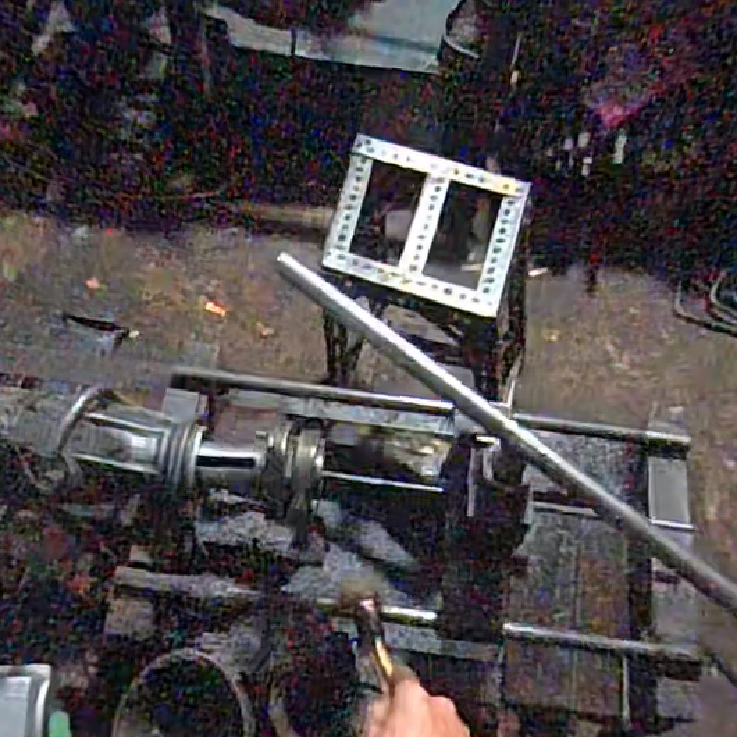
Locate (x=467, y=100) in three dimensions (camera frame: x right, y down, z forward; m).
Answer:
(0.210, -0.566, 1.644)

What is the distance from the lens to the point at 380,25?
1.66 m

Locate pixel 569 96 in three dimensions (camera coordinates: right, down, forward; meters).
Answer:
(0.402, -0.544, 1.555)

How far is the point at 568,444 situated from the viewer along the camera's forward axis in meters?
0.85

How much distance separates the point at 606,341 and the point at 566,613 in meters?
1.03

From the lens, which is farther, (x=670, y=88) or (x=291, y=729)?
(x=670, y=88)

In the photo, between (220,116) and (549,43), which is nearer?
(549,43)

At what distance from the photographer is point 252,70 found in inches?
65.90

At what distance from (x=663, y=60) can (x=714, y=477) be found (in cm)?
83.6

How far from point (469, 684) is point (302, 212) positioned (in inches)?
49.47

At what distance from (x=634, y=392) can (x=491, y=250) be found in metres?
0.74

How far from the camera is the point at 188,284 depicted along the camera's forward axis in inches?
65.99

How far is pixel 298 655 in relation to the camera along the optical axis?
0.69 m

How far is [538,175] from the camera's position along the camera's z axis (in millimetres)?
1641

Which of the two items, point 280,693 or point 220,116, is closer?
point 280,693

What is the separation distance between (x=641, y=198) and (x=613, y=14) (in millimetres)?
378

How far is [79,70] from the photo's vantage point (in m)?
1.75

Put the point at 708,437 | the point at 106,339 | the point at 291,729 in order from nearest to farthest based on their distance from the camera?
1. the point at 291,729
2. the point at 106,339
3. the point at 708,437

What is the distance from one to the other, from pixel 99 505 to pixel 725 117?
146.3 cm

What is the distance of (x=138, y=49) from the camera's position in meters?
1.72

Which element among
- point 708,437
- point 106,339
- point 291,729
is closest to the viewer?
point 291,729

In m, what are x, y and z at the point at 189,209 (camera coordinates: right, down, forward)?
(-0.408, -0.363, 1.773)

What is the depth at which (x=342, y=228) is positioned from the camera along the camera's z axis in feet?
3.50
